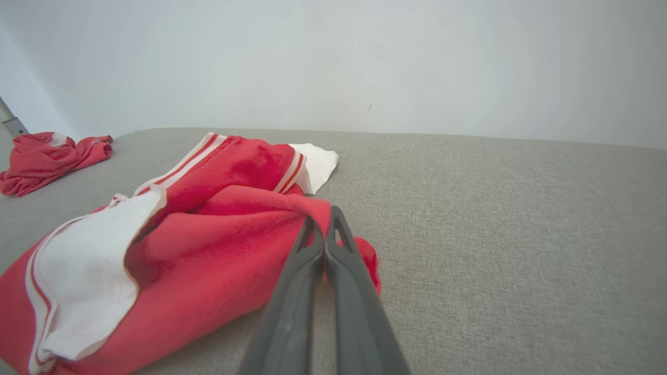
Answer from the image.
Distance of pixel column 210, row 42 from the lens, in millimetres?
564
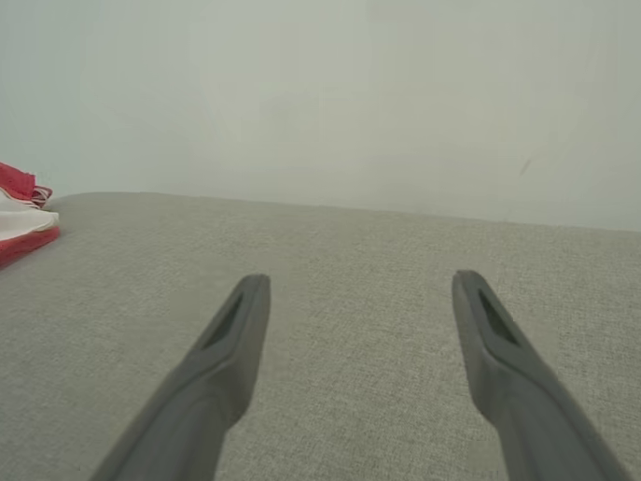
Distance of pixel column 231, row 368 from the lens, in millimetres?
84
